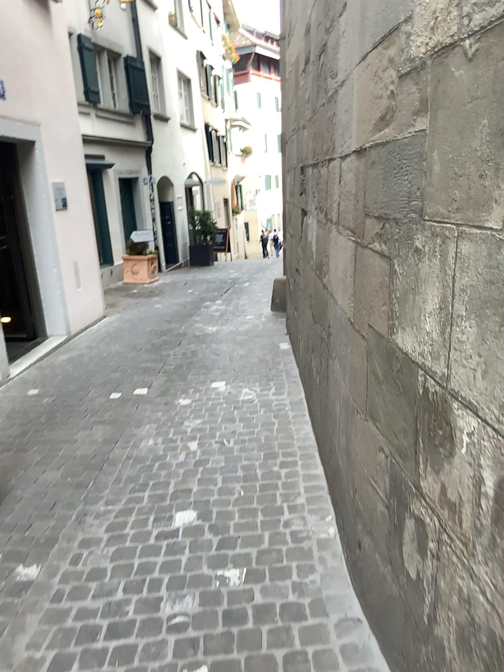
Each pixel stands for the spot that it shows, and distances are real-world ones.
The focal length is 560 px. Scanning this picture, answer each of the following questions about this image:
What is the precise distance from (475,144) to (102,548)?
2.24 metres

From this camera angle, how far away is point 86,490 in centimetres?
302

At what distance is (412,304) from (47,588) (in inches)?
73.5

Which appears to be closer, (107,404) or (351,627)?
(351,627)

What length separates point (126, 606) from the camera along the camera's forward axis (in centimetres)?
211

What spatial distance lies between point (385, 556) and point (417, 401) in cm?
63

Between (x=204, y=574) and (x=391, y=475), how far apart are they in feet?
3.31

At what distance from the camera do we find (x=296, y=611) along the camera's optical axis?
201 centimetres

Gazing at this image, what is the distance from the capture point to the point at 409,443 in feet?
4.81

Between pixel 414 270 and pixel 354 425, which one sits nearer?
pixel 414 270

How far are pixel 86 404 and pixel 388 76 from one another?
334cm

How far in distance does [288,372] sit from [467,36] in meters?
3.87

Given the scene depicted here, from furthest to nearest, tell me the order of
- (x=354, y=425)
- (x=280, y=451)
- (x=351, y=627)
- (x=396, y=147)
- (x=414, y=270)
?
(x=280, y=451) > (x=354, y=425) > (x=351, y=627) > (x=396, y=147) > (x=414, y=270)

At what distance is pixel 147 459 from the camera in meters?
3.32

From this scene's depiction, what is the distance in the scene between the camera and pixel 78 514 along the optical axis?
2793mm

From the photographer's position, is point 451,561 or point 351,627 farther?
point 351,627

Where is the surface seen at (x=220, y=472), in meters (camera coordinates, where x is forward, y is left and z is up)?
(3.08, 0.17, -0.79)

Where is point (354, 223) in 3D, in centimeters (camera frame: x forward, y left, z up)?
(204, -38, 38)

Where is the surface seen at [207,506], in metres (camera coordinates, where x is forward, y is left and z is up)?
(2.75, 0.21, -0.87)

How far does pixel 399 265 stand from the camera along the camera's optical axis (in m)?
1.49

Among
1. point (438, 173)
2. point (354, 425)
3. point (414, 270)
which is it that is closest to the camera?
point (438, 173)

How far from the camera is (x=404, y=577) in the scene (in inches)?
61.8

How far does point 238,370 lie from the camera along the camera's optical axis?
4961 mm
